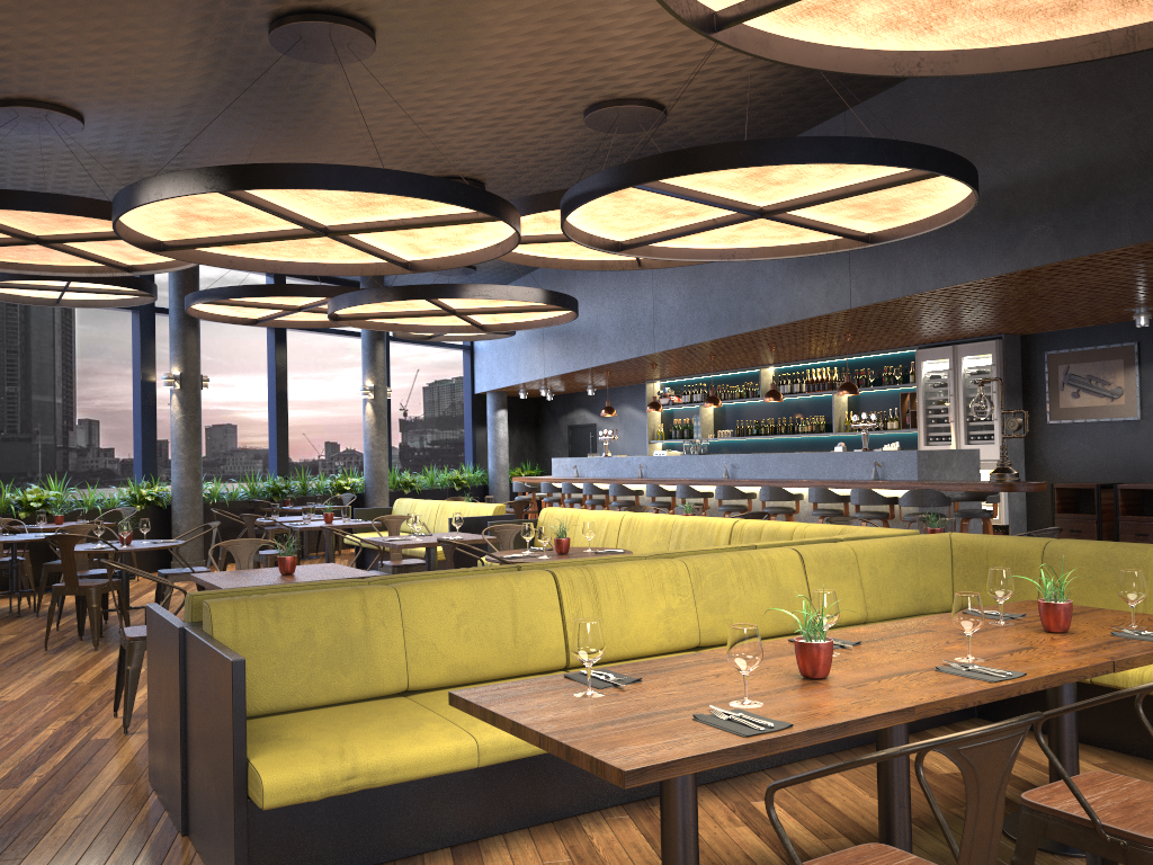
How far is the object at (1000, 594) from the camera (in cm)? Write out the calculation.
Opposite edges: (1000, 566), (1000, 625)
True size ≈ 21.9 cm
Apparent size = 625 − 566 = 59 px
Focal length ≈ 1000 px
Depth = focal length × true size / apparent size = 1000 × 21.9 / 59 = 371.2 cm
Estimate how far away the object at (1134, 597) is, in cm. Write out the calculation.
Opposite edges: (1131, 569), (1133, 631)
True size ≈ 22.5 cm
Apparent size = √((1133 − 1131)² + (631 − 569)²) = 62 px
Depth = focal length × true size / apparent size = 1000 × 22.5 / 62 = 362.9 cm
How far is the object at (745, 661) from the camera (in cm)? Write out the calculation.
Opposite edges: (745, 623), (745, 708)
True size ≈ 22.3 cm
Apparent size = 708 − 623 = 85 px
Depth = focal length × true size / apparent size = 1000 × 22.3 / 85 = 262.4 cm
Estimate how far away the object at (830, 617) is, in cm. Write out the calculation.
Opposite edges: (820, 588), (832, 642)
True size ≈ 17.7 cm
Apparent size = √((832 − 820)² + (642 − 588)²) = 55 px
Depth = focal length × true size / apparent size = 1000 × 17.7 / 55 = 321.8 cm
